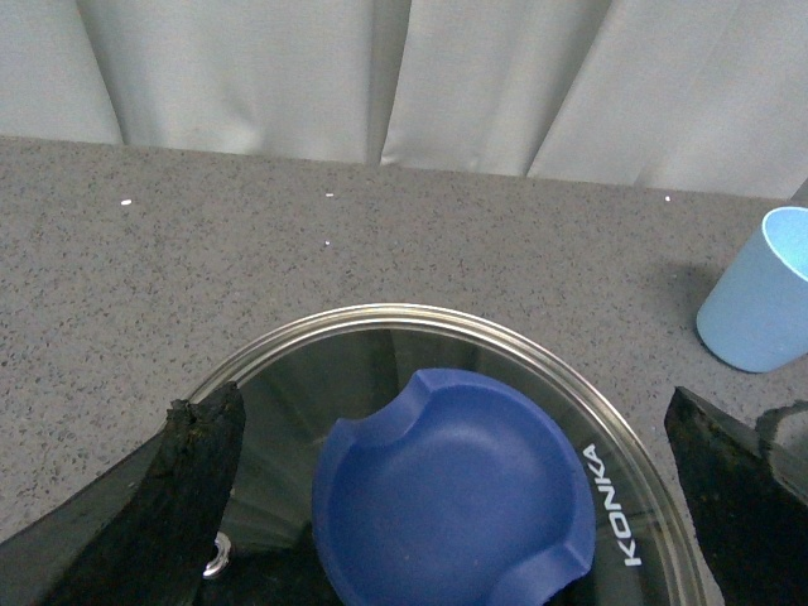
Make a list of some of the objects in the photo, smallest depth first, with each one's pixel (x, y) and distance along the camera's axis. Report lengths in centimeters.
blue plastic cap: [461, 489]; 10.8 cm
light blue cup: [755, 317]; 29.1 cm
white curtain: [712, 95]; 38.0 cm

